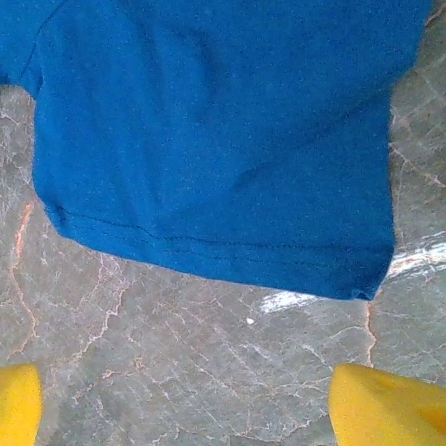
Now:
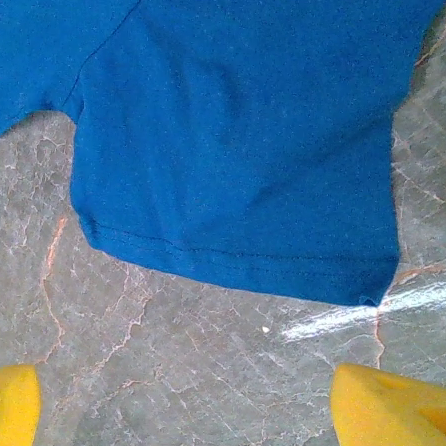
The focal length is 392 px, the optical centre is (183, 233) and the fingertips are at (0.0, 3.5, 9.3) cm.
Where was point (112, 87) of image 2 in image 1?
[74, 57]
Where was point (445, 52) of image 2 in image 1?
out of view
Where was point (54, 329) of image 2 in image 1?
[28, 319]
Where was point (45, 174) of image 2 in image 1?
[6, 156]
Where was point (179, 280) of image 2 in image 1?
[157, 270]
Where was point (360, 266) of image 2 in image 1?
[352, 255]
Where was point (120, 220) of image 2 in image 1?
[90, 206]
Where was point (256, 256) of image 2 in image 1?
[239, 245]
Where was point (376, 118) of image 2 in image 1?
[374, 91]
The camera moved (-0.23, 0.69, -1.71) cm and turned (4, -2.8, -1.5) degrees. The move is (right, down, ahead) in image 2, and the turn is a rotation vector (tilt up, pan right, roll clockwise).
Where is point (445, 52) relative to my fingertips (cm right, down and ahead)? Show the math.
Match in image 1: out of view, so can't triangulate
Depth by eye ≈ 12.2 cm
Right of the camera ≈ 8.3 cm
Down from the camera ≈ -5.7 cm
Offset = (right, down, depth) − fingertips = (8.3, -5.7, 12.2) − (0.0, 3.5, 9.3) = (8.3, -9.2, 2.9) cm
Between the fingers? no
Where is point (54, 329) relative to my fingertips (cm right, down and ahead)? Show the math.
Match in image 1: (28, 319)
Lens distortion: small, but the point shifts too little to triangulate reliably
Depth by eye ≈ 32.3 cm
Right of the camera = (x − centre x) × depth ÷ focal length = (54 − 183) × 32.3 ÷ 392 = -10.6 cm
Down from the camera = (y − centre y) × depth ÷ focal length = (329 − 233) × 32.3 ÷ 392 = 7.9 cm
Offset = (right, down, depth) − fingertips = (-10.6, 7.9, 32.3) − (0.0, 3.5, 9.3) = (-10.6, 4.4, 23.0) cm
Between the fingers? no
